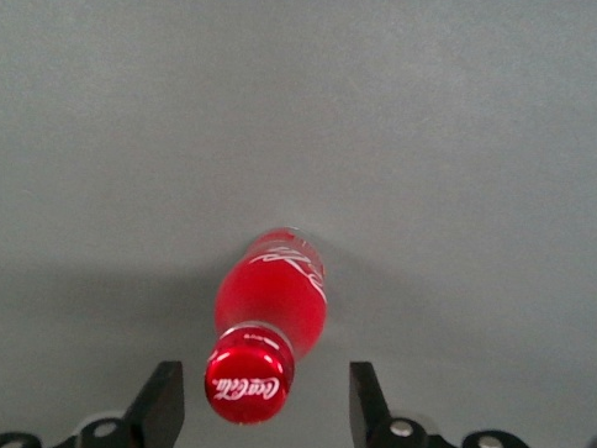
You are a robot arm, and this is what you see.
Q1. Please identify which of the coke bottle at column 270, row 300 and point column 371, row 261 is nearest the camera. Answer in a sentence.
A1. The coke bottle at column 270, row 300 is closer.

Q2. I'd like the distance from the camera to point column 243, row 132. (Unit: centimetres) No need to be exact. Tell me briefly.
A2. Looks like 32cm.

Q3. How far into the scene is point column 65, row 83, counting from the camera in centimetres? No need to be exact. Tell me briefly.
A3. About 32cm from the camera.

Q4. Using depth, how far is point column 387, row 121 from the coke bottle at column 270, row 300 in centimetres? No need to be exact. Tell me briefly.
A4. approx 18cm

Q5. Find the depth of point column 427, row 30. (Unit: centimetres) No need to be exact. Answer in a sentence.
A5. The depth is 31cm.

